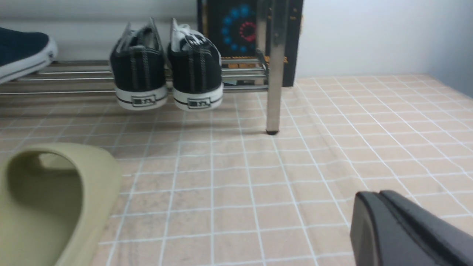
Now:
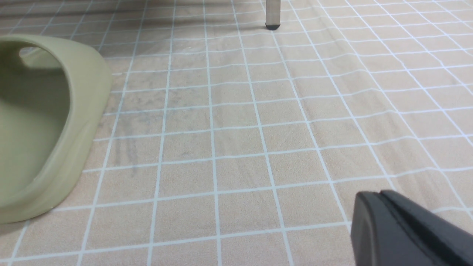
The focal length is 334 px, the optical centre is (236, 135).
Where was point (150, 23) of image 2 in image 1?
[161, 126]
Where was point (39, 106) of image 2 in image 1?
[52, 207]
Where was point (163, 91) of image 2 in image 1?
[168, 192]
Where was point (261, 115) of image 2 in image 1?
[259, 219]
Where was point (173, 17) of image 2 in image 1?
[182, 121]
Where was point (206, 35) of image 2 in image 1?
[212, 139]
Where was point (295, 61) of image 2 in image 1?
[292, 165]
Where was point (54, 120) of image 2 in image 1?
[63, 221]
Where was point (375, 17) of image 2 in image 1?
[365, 125]
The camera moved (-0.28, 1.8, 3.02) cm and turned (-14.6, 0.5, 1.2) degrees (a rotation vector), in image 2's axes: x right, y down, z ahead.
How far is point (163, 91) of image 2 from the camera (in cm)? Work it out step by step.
Same point in image 1: (168, 192)
Lens distortion: small
Corrected for the turn = (168, 192) rotated by (14.6, -0.5, -1.2) degrees = (166, 108)
Shift in y = 108 − 91 = 17 px
Pixels from centre = 108 − 135 = -27 px
Depth = (focal length × move down − pixels from centre × move ahead) ÷ shift = (334 × 1.8 − (-27) × 3.02) ÷ 17 = (601.2 − (-81.54)) ÷ 17 = 682.74 ÷ 17 = 40.2 cm
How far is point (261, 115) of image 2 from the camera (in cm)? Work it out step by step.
Same point in image 1: (259, 219)
Lens distortion: small
Corrected for the turn = (259, 219) rotated by (14.6, -0.5, -1.2) degrees = (256, 132)
Shift in y = 132 − 115 = 17 px
Pixels from centre = 132 − 135 = -3 px
Depth = (focal length × move down − pixels from centre × move ahead) ÷ shift = (334 × 1.8 − (-3) × 3.02) ÷ 17 = (601.2 − (-9.06)) ÷ 17 = 610.26 ÷ 17 = 35.9 cm
